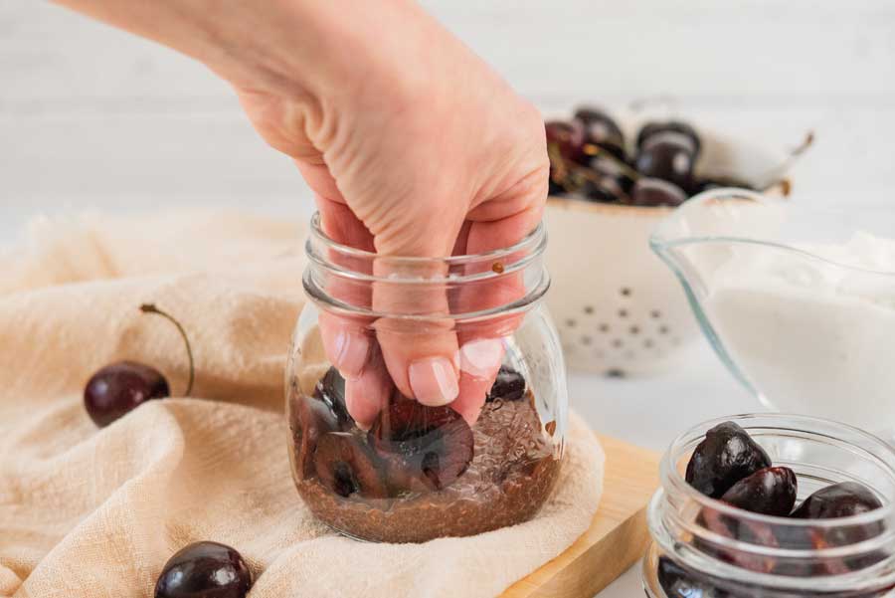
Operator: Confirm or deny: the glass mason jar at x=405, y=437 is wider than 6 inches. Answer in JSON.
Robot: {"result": false}
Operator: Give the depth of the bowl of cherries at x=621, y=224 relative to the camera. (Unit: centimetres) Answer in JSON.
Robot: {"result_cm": 60.2}
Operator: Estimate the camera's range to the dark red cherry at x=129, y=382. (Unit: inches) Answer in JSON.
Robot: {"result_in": 21.9}
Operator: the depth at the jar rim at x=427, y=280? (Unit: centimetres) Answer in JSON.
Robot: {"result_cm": 44.1}
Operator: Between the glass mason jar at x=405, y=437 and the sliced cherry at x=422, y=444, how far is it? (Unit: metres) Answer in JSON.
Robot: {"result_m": 0.005}
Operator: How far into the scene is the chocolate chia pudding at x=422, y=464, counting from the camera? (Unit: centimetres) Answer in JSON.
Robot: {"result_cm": 44.8}
